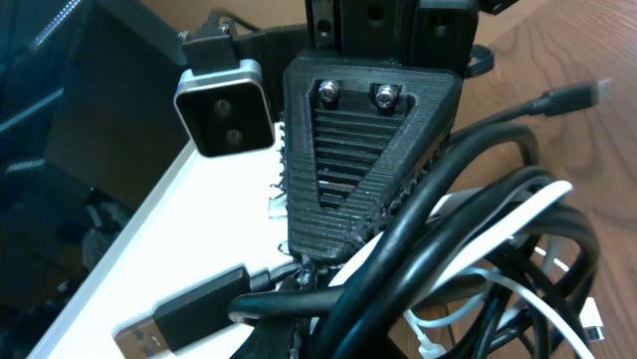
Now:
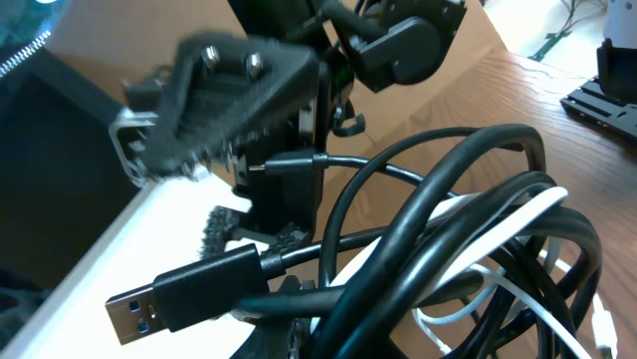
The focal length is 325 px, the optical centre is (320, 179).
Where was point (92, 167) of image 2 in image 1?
[157, 99]
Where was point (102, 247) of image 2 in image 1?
[170, 177]
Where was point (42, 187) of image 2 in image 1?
[117, 118]
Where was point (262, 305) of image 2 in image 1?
on the gripper
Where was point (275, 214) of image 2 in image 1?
moved
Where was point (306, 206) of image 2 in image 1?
moved
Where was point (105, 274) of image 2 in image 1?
[174, 202]
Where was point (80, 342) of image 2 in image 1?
[158, 260]
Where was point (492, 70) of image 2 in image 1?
out of view
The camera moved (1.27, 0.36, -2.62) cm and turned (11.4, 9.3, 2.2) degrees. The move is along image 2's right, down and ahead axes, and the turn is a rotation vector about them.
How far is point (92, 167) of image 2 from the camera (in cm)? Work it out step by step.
Same point in image 1: (157, 99)
Lens distortion: small
Without the rotation = (157, 99) rotated by (-11.4, -9.3, -2.2) degrees = (88, 168)
Shift in x = 88 − 92 = -4 px, too small to triangulate
Depth ≈ 90.6 cm
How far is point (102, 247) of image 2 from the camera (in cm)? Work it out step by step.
Same point in image 1: (170, 177)
Lens distortion: small
Without the rotation = (170, 177) rotated by (-11.4, -9.3, -2.2) degrees = (97, 253)
Shift in y = 253 − 247 = 6 px, too small to triangulate
Depth ≈ 60.6 cm
